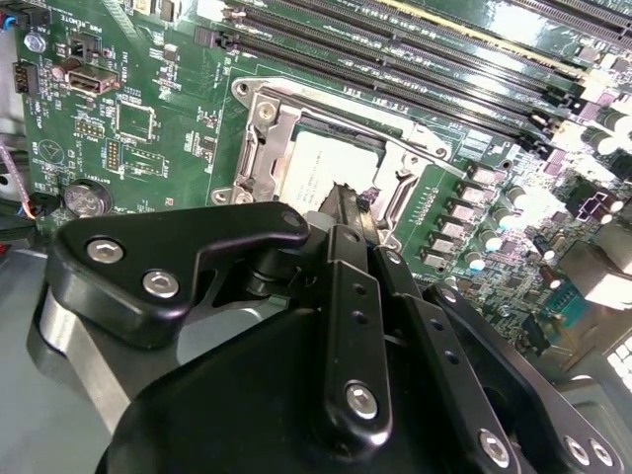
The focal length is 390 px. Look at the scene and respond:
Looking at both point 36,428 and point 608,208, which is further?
point 608,208

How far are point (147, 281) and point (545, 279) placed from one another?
0.688 feet

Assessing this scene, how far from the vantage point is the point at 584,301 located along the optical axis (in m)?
0.213

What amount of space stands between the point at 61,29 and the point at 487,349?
0.197 m

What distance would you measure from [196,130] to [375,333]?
0.139m

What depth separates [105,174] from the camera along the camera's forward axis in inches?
7.68

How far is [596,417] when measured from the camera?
0.601 feet

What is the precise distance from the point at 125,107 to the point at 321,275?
0.436ft

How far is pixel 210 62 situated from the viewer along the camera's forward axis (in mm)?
164

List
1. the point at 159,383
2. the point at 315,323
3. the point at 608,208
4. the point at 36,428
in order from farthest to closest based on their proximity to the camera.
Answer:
the point at 608,208 > the point at 36,428 > the point at 315,323 > the point at 159,383

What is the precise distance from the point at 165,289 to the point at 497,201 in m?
0.172

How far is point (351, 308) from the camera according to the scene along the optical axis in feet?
0.278

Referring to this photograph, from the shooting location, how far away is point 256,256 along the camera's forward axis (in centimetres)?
10.6

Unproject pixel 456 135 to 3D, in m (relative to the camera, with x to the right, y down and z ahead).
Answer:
(0.064, -0.045, 0.176)

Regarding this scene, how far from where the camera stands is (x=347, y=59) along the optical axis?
0.159m

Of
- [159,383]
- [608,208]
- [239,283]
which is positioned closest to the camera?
[159,383]

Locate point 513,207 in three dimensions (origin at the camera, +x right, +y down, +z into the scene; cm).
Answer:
(9.9, -1.3, 19.5)

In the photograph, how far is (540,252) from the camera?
0.656 ft

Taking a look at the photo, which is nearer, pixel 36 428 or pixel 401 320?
pixel 401 320

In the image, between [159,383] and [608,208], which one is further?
[608,208]

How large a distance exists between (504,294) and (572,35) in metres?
0.137

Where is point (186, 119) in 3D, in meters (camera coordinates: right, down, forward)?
(-0.059, -0.052, 0.178)

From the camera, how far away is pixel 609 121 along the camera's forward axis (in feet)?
0.548
